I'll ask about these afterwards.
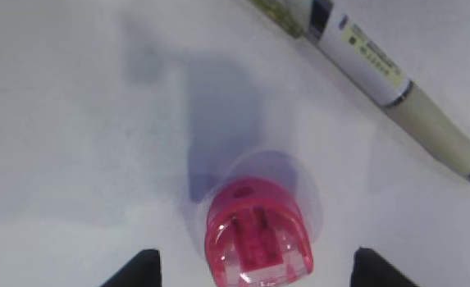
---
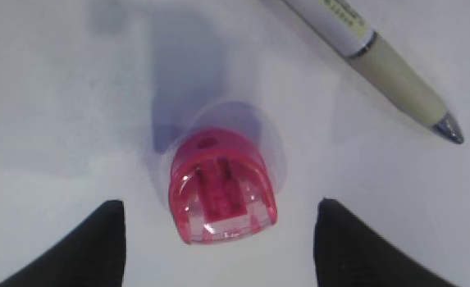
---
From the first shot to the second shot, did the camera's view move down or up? down
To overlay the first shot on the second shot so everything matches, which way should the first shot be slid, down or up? up
